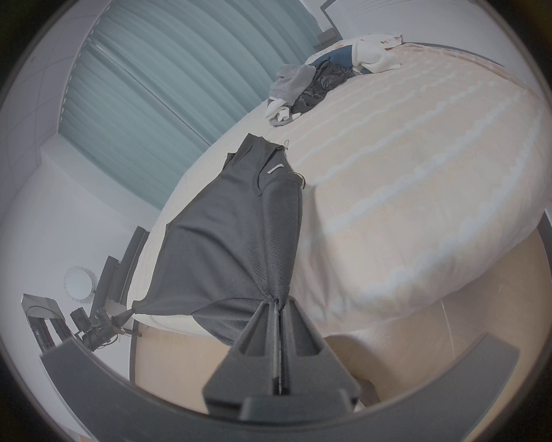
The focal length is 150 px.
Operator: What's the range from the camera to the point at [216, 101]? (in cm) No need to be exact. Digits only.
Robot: 124
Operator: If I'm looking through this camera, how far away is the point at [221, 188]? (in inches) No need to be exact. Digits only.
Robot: 15
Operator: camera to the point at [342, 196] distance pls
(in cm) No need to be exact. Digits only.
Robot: 16
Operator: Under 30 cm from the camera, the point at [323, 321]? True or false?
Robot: True.
